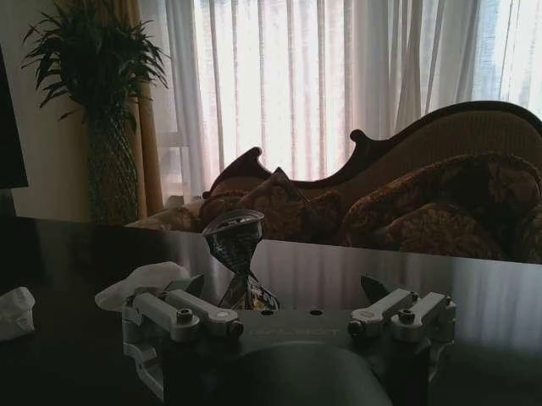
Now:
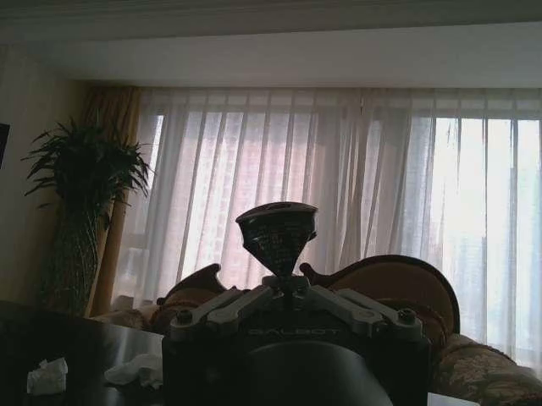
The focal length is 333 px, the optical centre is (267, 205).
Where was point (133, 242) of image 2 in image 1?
[169, 141]
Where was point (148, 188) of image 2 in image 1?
[166, 76]
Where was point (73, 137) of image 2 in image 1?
[66, 29]
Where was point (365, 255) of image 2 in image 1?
[427, 110]
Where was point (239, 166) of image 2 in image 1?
[263, 29]
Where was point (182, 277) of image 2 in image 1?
[224, 166]
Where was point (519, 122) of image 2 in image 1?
out of view
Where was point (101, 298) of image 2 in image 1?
[153, 201]
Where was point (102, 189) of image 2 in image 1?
[116, 85]
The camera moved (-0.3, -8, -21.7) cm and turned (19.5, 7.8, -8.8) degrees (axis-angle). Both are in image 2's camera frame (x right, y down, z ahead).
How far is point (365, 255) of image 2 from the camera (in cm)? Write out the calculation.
Match in image 1: (427, 110)
Lens distortion: small
Corrected for the turn = (427, 110) rotated by (-19.5, -7.8, 8.8) degrees = (374, 248)
Parallax in x = 374 - 365 = 9 px, too small to triangulate
Depth by eye: about 239.6 cm
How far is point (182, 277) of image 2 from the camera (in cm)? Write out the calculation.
Match in image 1: (224, 166)
Lens distortion: small
Corrected for the turn = (224, 166) rotated by (-19.5, -7.8, 8.8) degrees = (173, 271)
Parallax in x = 173 - 182 = -9 px, too small to triangulate
Depth by eye: about 269.0 cm
